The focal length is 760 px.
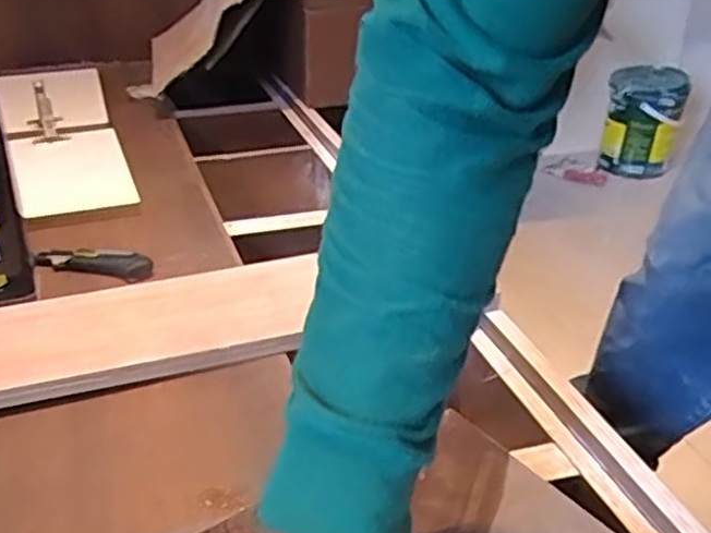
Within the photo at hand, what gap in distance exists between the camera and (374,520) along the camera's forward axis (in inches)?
12.80

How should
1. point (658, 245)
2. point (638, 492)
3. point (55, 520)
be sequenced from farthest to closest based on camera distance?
point (658, 245)
point (638, 492)
point (55, 520)

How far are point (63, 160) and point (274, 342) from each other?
30.72 inches

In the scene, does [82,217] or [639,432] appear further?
[82,217]

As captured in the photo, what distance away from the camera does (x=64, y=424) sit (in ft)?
2.142

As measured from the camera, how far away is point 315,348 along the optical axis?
1.167 ft

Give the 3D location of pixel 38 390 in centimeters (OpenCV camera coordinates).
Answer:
(-29.0, 11.3, 66.2)

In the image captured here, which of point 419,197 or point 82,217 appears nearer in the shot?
point 419,197

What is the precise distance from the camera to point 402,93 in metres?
0.343

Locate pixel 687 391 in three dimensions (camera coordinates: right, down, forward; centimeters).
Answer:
(31.3, 12.1, 75.3)

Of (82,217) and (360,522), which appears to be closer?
(360,522)

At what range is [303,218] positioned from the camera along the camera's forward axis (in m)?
1.086

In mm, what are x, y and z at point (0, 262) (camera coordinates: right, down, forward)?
(-386, -5, 791)

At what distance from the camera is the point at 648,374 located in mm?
784

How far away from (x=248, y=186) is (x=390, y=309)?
93.1 cm

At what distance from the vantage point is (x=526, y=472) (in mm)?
606

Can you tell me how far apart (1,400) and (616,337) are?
60.9 cm

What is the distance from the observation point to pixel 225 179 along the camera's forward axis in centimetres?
125.1

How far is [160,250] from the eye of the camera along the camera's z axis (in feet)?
3.007

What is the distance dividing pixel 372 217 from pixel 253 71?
1186mm

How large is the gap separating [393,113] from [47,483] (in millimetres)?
422

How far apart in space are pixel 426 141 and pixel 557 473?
1.284ft

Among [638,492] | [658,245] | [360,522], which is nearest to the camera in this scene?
[360,522]
